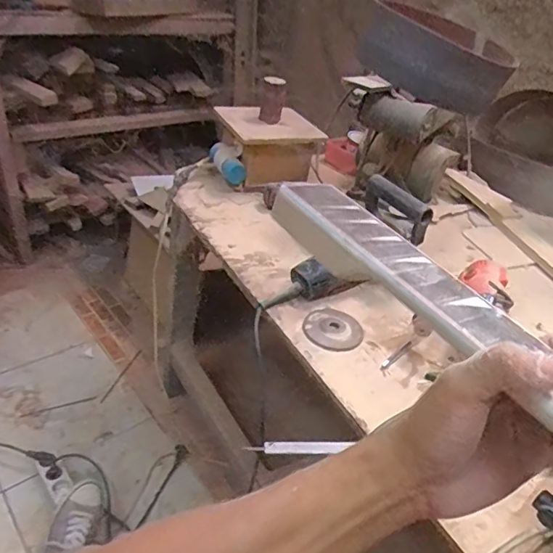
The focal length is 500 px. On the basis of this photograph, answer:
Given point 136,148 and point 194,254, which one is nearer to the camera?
point 194,254

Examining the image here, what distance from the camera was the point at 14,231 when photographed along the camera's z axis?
1947mm

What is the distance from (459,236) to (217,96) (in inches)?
54.88

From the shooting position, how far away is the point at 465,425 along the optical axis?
0.902 feet

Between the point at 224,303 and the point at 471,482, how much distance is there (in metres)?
1.322

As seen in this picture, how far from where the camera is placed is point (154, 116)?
1986mm

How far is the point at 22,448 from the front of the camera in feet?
4.169

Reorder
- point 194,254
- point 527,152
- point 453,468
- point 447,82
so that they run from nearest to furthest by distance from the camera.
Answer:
point 453,468, point 447,82, point 194,254, point 527,152

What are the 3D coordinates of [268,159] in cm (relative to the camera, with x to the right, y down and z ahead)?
(-1.8, -24.6, 104.1)

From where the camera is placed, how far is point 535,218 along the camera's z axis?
3.642 feet

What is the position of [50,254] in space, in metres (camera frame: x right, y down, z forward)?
(-0.868, -0.085, 1.902)

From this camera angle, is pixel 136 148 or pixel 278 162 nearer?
pixel 278 162

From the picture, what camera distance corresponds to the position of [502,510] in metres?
0.526

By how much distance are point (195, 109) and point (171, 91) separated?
0.504 ft

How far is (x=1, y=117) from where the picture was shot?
158.2cm

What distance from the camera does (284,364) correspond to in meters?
1.438

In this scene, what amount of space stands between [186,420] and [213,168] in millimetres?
705

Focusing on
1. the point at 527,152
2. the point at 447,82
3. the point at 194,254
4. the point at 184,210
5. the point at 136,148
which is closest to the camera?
the point at 447,82

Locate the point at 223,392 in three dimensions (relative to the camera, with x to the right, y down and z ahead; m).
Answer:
(-0.153, 0.337, 1.443)

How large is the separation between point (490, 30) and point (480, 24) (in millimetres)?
33

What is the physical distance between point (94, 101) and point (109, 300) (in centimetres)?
71.6

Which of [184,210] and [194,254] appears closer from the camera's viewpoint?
[184,210]

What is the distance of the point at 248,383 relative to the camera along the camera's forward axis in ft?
4.736
